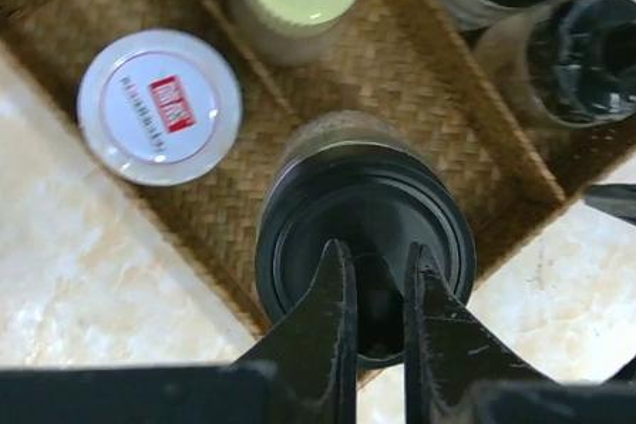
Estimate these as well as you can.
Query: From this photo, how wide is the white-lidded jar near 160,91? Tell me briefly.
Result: The real-world width of the white-lidded jar near 160,91 is close to 6.2 centimeters.
